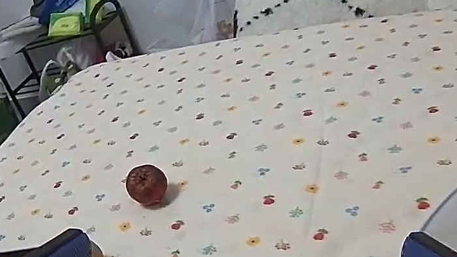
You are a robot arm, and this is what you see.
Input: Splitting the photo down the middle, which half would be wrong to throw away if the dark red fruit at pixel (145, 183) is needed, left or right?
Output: Left.
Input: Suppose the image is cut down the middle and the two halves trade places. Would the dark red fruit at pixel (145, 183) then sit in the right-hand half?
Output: Yes.
